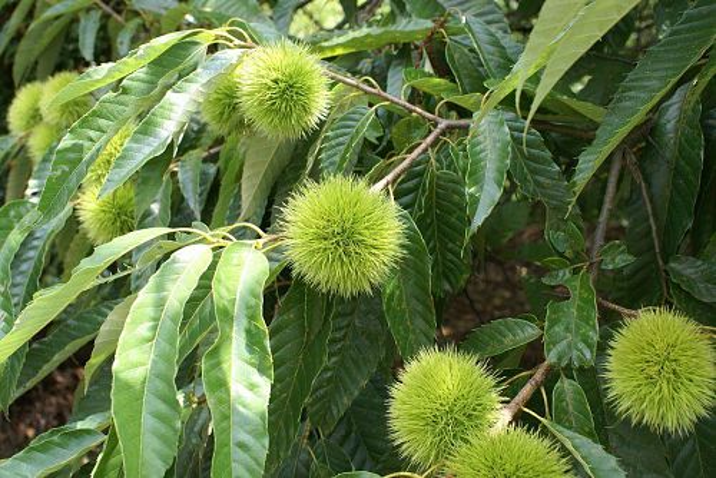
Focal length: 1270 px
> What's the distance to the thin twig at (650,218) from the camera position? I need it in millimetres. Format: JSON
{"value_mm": 749}
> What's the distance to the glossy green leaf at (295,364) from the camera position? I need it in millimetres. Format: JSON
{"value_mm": 644}
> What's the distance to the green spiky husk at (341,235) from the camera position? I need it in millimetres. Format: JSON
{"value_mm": 605}
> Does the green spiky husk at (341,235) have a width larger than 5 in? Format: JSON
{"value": false}
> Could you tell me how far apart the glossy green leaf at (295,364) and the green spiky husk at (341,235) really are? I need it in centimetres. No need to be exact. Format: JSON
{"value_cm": 8}
